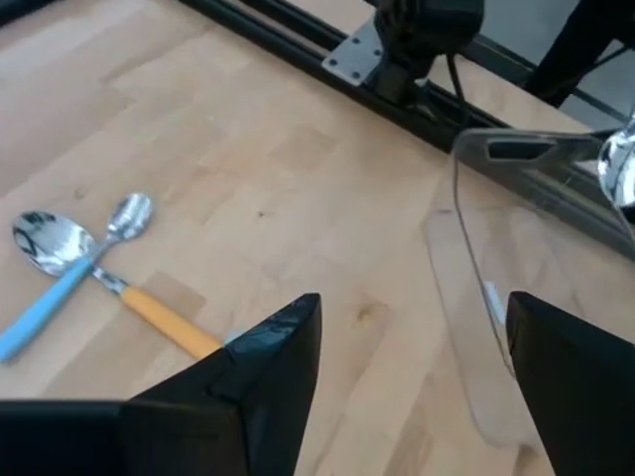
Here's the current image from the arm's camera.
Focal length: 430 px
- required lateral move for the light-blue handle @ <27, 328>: left
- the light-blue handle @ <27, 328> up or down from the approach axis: down
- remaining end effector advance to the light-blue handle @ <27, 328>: 16.2 centimetres
